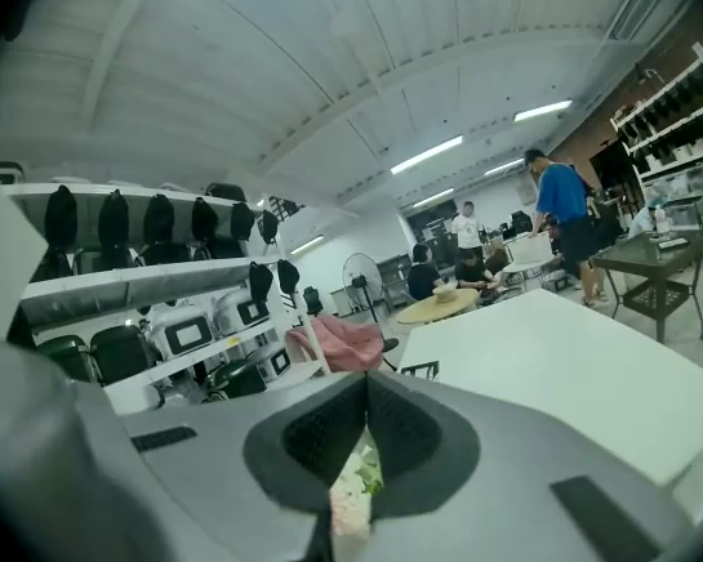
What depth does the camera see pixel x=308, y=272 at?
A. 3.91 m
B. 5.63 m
B
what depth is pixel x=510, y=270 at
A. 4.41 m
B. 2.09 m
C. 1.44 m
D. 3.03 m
C
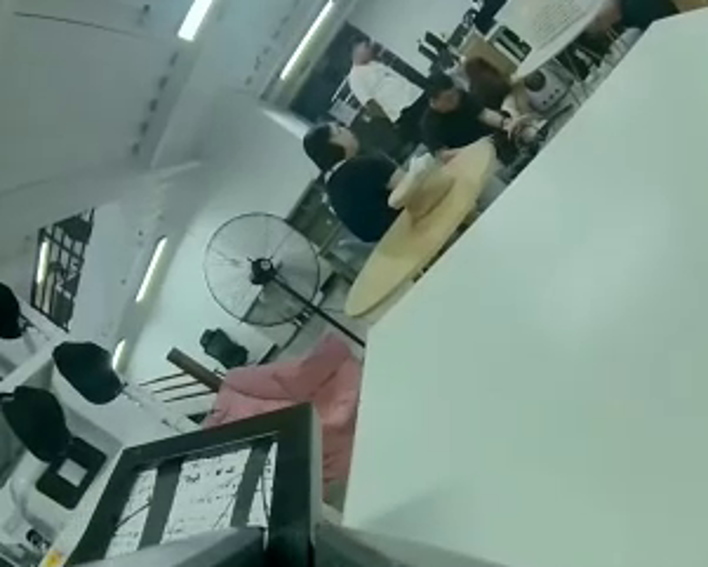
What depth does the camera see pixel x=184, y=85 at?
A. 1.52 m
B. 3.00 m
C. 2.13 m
B
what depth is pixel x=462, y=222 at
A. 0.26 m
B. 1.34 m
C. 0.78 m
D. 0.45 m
C
